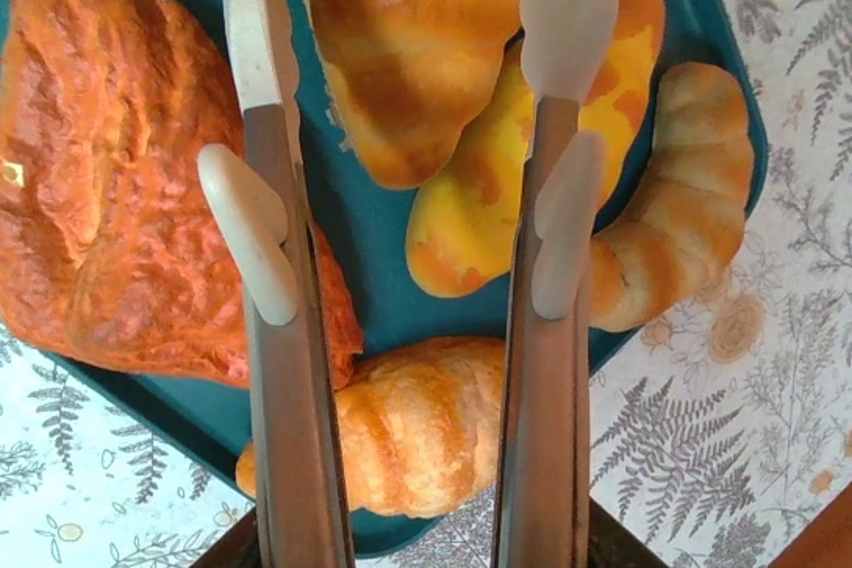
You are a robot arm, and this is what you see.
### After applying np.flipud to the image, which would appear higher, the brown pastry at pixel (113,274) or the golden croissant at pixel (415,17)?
the brown pastry

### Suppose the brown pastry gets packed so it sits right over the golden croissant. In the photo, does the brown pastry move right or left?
right

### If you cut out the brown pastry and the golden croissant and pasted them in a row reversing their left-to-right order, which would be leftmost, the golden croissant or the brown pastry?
the golden croissant

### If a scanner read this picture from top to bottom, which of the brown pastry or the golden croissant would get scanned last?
the brown pastry

